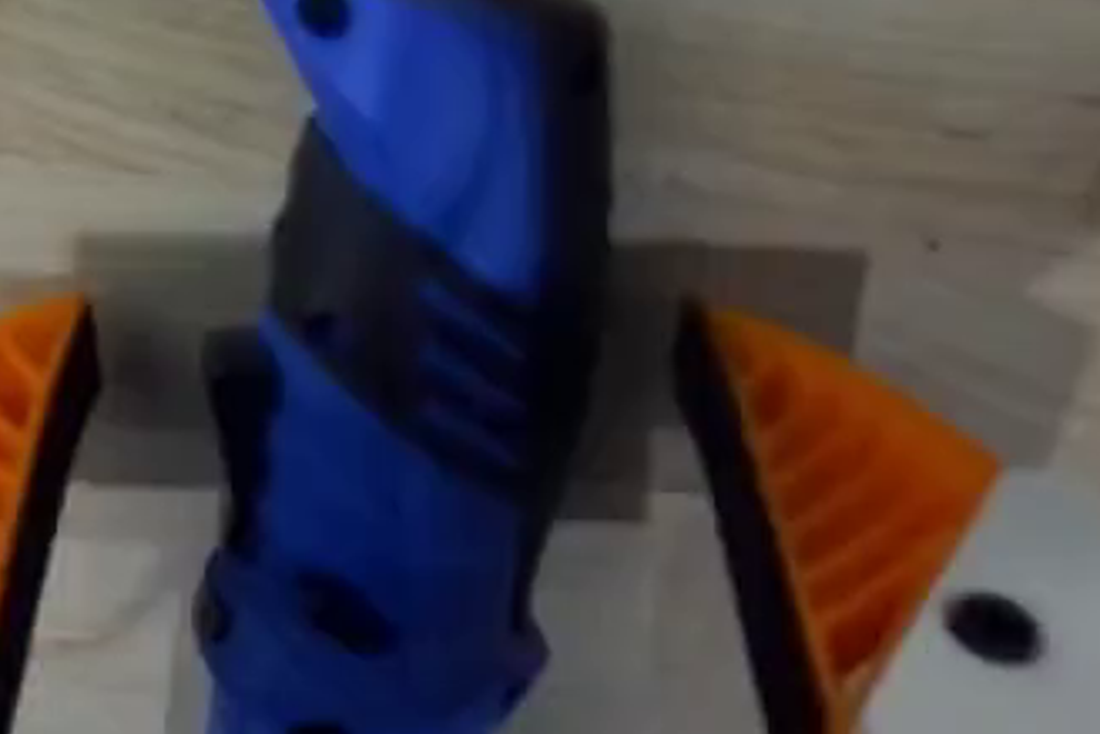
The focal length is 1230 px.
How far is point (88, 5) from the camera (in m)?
0.18
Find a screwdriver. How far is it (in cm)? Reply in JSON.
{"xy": [400, 380], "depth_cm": 16.4}
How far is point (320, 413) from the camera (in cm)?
16.9
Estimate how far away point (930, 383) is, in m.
0.21
